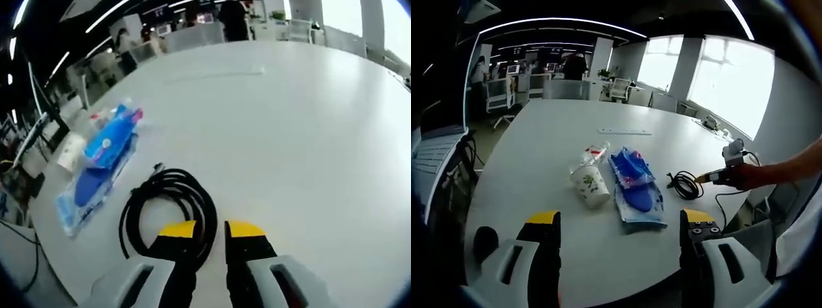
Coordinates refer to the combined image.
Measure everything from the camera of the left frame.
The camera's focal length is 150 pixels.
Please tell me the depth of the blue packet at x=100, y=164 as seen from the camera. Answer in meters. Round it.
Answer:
0.20 m, roughly.
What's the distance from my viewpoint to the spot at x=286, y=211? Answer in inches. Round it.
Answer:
5 in from the camera.
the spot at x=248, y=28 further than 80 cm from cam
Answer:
yes
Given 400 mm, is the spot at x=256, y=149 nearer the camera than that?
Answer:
yes
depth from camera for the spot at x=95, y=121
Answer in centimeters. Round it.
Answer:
The camera is 28 cm from the spot at x=95, y=121.
